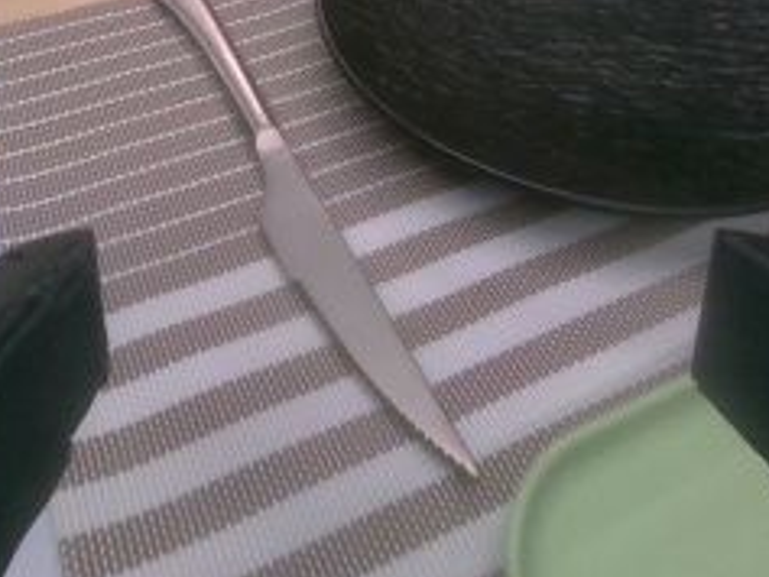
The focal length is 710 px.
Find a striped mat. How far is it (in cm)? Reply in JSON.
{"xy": [131, 153], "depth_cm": 23.6}
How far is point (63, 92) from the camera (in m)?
0.256
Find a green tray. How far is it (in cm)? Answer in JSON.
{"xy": [695, 523], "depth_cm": 16.1}
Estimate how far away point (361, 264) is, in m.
0.208
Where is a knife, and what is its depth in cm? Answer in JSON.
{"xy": [309, 218], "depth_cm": 21.7}
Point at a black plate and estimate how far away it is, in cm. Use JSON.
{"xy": [618, 24], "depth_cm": 26.3}
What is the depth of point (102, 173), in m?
0.231
